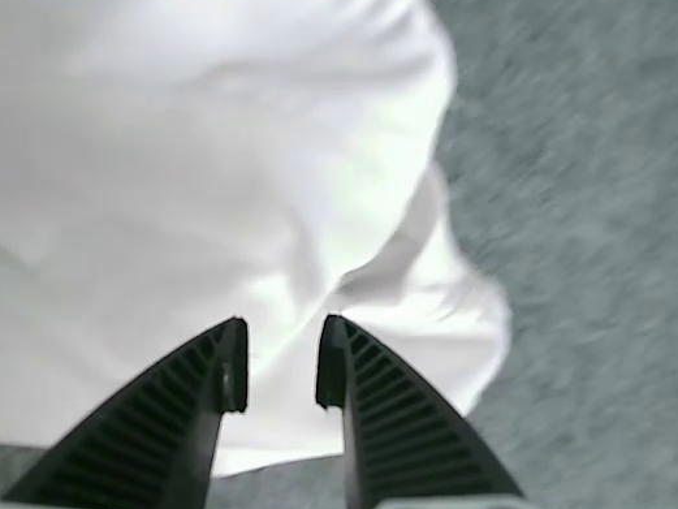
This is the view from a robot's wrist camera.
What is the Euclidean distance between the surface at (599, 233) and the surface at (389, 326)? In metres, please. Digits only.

0.082

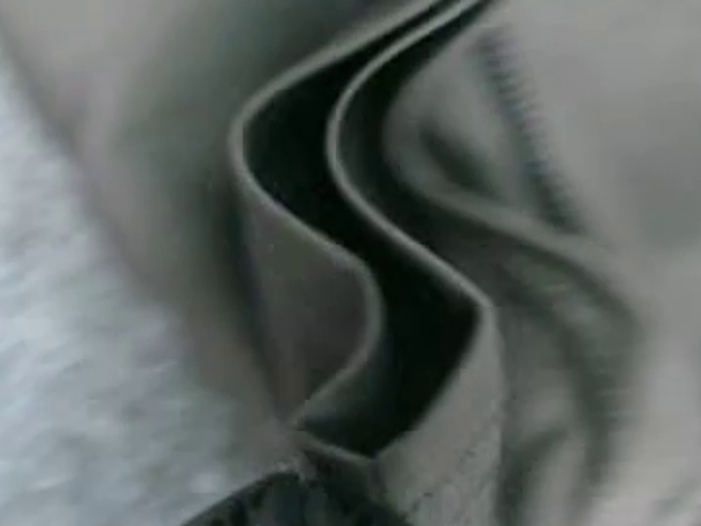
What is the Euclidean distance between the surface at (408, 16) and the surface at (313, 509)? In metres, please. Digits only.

0.088

